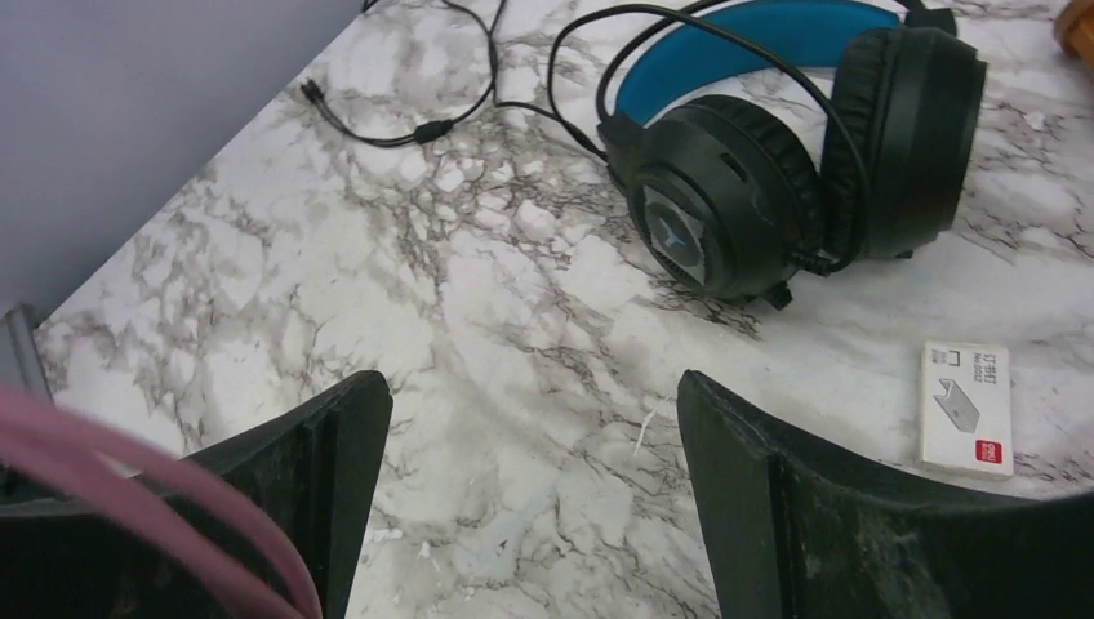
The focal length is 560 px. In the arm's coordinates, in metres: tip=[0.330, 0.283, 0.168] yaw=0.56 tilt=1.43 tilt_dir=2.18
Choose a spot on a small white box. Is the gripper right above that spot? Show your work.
Small white box: at (966, 368)
Where the gripper would land: (643, 506)
Error right in the image ≈ 0.147 m
Error up in the image ≈ 0.041 m
Image right, in the arm's axes = (cos(yaw), sin(yaw)) = (cos(0.56), sin(0.56)) = (0.847, 0.531)
Image up, in the arm's axes = (-sin(yaw), cos(yaw)) = (-0.531, 0.847)
Move = error right × image right + error up × image up = 0.147 × (0.847, 0.531) + 0.041 × (-0.531, 0.847) = (0.103, 0.113) m
New position = tip + move = (0.330, 0.283) + (0.103, 0.113) = (0.433, 0.396) m
Length of the move = √(0.103² + 0.113²) = 0.153 m
Lined up (within 0.02 m)? 0.153 ≥ 0.02, so no
